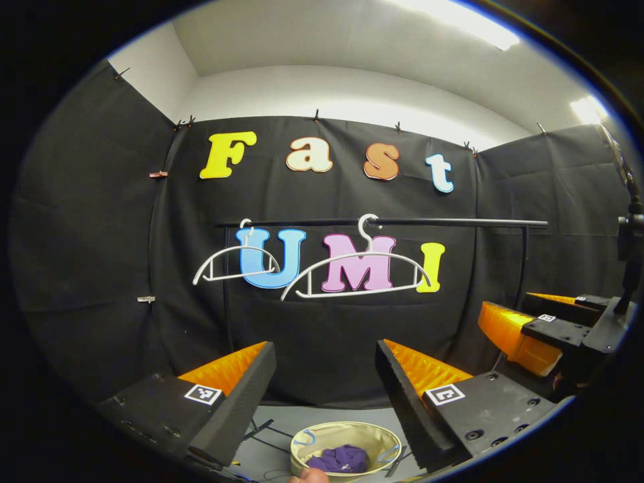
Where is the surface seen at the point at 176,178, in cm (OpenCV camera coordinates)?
(-79.6, -39.6, 93.0)

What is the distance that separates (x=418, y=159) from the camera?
92.5 centimetres

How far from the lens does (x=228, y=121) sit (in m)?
0.97

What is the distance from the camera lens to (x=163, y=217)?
2.977 feet

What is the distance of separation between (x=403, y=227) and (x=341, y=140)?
22.64 inches

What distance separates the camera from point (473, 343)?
0.80m

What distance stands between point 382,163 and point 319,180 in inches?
12.67

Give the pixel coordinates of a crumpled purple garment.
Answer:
(341, 460)

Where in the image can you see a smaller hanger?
(236, 262)

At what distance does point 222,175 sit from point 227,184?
0.07 metres

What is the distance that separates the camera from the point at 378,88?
1.07m

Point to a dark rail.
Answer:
[453, 222]

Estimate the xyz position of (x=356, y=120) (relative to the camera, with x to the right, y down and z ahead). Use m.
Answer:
(0.189, -0.768, 1.010)

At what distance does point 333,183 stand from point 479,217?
0.74 metres

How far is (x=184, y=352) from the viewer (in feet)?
2.89

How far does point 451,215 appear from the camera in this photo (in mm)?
893

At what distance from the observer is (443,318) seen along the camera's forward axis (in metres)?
0.91
